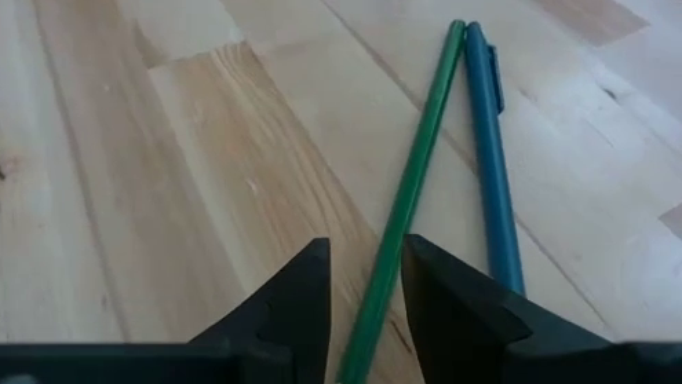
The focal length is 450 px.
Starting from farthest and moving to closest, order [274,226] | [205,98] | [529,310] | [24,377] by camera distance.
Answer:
[205,98]
[274,226]
[529,310]
[24,377]

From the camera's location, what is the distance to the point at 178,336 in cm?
12.1

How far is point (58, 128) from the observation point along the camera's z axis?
0.523ft

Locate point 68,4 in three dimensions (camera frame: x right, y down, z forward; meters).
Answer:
(-0.129, -0.089, 0.202)

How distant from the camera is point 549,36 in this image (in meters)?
0.207

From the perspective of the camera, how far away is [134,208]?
0.142 meters

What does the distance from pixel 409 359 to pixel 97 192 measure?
0.367 ft

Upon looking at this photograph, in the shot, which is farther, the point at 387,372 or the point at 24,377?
the point at 387,372

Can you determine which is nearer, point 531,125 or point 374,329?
point 374,329

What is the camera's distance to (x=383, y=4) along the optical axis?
0.214m

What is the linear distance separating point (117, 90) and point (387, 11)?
0.126 m

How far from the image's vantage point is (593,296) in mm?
136

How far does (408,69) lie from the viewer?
18.8 centimetres

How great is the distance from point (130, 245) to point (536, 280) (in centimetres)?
12.4

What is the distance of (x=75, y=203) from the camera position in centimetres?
14.2

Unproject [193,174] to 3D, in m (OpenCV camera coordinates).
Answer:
(-0.051, -0.006, 0.151)

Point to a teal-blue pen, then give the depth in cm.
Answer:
[493, 161], 15.7 cm

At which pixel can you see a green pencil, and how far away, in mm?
(408, 187), 151 mm

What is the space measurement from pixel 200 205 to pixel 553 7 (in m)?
0.194
